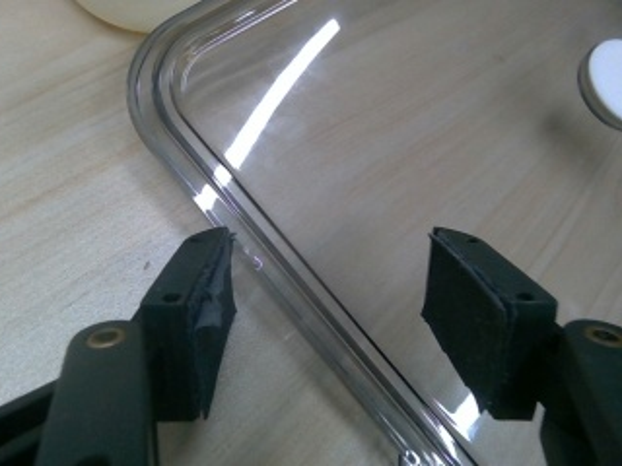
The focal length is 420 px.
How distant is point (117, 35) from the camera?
0.132m

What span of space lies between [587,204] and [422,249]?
0.272 ft

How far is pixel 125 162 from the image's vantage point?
11.6 centimetres

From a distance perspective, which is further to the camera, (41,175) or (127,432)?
(41,175)

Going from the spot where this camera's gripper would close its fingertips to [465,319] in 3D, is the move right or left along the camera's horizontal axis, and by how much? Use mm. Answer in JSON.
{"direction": "right", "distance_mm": 25}

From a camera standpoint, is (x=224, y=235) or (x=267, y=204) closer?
(x=224, y=235)

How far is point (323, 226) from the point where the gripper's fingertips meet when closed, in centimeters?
1.7

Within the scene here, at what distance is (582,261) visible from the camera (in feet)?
0.516

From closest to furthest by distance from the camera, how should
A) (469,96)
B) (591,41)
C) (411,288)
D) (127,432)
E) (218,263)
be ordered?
(127,432), (218,263), (411,288), (469,96), (591,41)

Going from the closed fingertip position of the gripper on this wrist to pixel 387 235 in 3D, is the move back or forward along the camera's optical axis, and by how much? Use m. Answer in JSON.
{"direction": "forward", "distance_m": 0.021}

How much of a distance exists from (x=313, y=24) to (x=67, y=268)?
0.413 feet

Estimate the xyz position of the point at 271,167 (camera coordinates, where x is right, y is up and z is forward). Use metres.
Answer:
(-0.013, 0.020, 0.131)

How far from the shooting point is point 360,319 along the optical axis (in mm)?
119

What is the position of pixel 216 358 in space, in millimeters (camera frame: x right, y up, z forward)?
(-18, -24, 79)

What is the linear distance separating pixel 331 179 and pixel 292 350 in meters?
0.056

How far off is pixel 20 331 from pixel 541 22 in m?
0.258

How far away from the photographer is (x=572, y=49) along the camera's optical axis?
0.712 ft

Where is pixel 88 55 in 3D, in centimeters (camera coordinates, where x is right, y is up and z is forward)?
(-6.9, 5.5, 12.6)

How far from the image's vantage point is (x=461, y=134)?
164 mm

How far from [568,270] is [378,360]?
0.084 m

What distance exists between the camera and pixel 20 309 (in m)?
0.094

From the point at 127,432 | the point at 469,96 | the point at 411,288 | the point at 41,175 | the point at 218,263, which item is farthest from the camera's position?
the point at 469,96

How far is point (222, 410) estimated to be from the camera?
0.324 ft

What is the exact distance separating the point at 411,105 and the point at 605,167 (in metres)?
0.092

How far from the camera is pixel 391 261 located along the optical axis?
13.1 centimetres

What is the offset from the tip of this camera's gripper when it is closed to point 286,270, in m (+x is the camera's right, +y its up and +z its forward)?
(-0.011, -0.003, 0.004)

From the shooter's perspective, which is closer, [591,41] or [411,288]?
[411,288]
